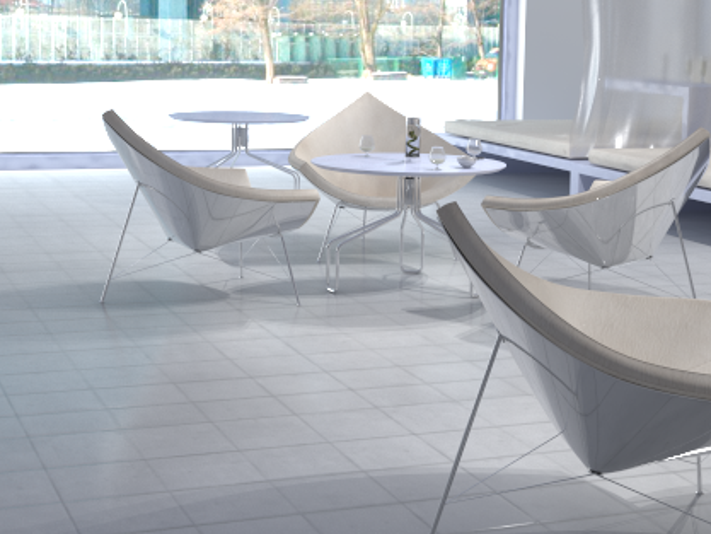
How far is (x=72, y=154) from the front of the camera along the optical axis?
1083 cm

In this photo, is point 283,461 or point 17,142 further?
point 17,142

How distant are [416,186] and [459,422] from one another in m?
2.13

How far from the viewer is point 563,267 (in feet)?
23.0

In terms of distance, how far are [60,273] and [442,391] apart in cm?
251

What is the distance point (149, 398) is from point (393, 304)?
168cm

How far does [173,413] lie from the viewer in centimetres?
441

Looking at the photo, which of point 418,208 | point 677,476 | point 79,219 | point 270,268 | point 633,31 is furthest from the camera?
point 633,31

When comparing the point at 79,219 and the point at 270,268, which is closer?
the point at 270,268

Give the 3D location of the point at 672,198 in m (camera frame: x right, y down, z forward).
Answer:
(1.21, -0.26, 5.70)

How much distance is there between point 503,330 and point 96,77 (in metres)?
9.68

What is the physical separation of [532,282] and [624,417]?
689mm

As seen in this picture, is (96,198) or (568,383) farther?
(96,198)

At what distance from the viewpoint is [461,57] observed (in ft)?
44.2

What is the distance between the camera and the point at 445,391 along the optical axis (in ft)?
15.4

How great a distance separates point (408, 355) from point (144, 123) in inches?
308

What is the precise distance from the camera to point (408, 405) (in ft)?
14.9

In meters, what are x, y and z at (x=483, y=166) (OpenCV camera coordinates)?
(0.53, -0.42, 6.24)

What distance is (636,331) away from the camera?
3.66 m

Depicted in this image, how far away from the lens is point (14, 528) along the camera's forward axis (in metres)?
3.46

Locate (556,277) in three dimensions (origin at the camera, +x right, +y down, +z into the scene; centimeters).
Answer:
(90, 5, 674)

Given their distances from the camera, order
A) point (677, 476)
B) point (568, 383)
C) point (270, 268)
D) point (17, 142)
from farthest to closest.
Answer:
point (17, 142)
point (270, 268)
point (677, 476)
point (568, 383)

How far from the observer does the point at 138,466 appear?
391 centimetres
